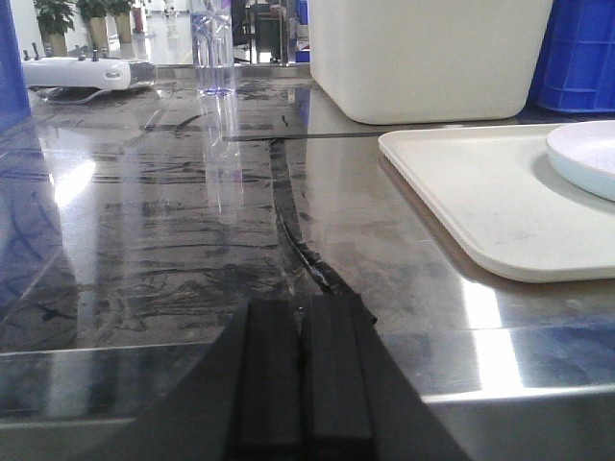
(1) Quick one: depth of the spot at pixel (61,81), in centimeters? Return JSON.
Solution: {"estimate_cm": 65.0}
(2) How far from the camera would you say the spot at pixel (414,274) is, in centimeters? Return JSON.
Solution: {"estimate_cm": 27.4}
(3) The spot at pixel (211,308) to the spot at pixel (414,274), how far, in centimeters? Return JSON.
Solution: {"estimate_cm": 11.6}
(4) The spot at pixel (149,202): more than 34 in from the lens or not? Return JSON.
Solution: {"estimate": false}
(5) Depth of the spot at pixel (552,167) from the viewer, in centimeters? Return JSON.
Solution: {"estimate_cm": 42.1}
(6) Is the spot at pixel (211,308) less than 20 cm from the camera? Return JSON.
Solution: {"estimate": false}
